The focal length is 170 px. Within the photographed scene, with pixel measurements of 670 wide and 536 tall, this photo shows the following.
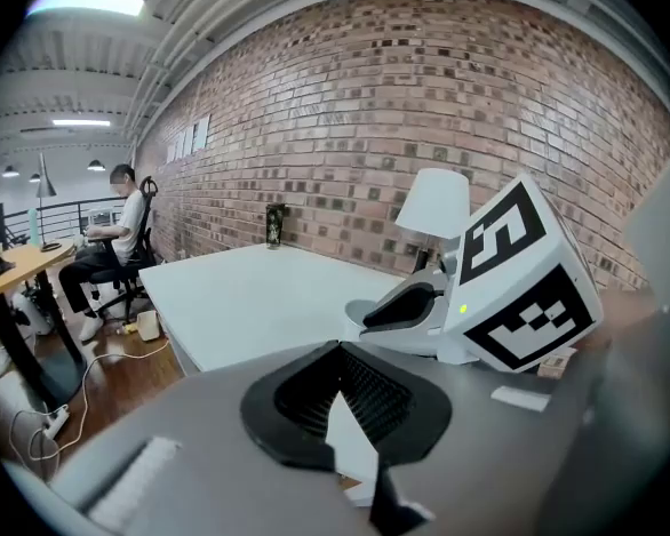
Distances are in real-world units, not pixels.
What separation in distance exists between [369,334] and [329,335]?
0.517ft

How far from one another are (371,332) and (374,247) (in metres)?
0.538

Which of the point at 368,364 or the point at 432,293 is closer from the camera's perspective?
the point at 368,364

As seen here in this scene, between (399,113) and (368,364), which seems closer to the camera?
(368,364)

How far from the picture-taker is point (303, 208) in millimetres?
763

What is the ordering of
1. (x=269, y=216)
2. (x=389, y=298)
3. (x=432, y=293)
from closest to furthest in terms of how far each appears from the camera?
(x=432, y=293) → (x=389, y=298) → (x=269, y=216)

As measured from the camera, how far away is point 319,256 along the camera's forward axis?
754 mm

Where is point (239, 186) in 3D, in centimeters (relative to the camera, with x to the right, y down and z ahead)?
(-58.6, -49.2, 91.4)

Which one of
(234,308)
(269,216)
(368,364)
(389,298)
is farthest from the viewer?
(269,216)

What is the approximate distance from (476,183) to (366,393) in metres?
0.700

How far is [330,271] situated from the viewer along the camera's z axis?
608 millimetres

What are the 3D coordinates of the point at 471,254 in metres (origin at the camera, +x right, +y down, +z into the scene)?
(0.077, -0.007, 0.082)

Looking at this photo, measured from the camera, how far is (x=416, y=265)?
1.677 ft

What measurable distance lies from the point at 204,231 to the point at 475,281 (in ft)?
5.392

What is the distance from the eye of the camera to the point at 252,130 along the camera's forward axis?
30.86 inches

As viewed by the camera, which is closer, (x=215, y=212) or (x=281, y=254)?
(x=281, y=254)

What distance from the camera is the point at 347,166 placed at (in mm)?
632

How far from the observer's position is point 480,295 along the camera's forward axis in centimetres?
6.1

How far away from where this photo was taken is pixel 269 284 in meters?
0.456

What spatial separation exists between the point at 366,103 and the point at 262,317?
2.747 ft

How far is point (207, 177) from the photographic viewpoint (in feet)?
3.454

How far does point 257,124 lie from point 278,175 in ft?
1.281

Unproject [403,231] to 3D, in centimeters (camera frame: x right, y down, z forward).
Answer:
(25.5, -13.6, 60.9)
